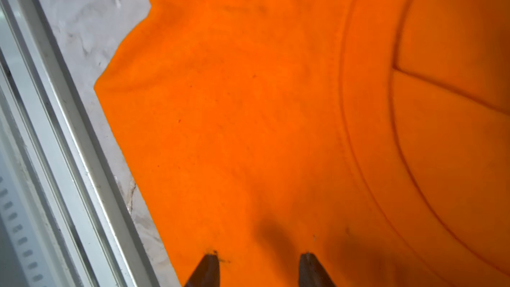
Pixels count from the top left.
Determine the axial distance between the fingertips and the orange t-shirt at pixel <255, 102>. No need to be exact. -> 4 cm
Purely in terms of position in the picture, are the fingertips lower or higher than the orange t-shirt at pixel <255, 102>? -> lower
